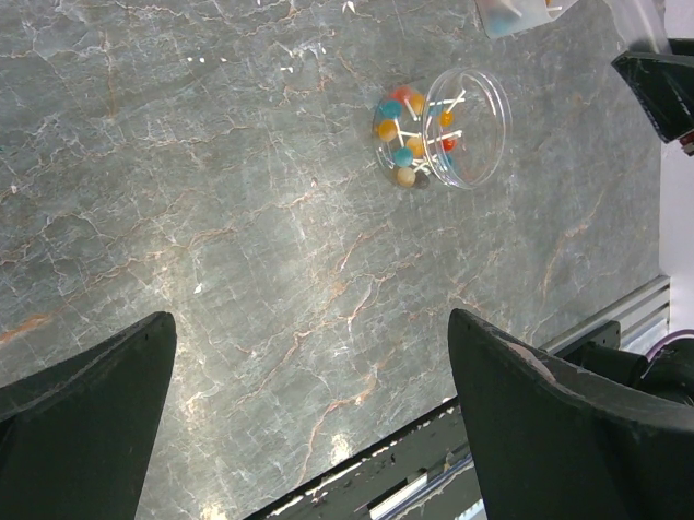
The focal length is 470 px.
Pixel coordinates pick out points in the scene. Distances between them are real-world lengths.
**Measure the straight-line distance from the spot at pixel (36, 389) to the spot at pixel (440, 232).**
361 millimetres.

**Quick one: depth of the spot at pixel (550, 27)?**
496 millimetres.

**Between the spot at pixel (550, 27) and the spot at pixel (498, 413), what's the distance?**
503 millimetres.

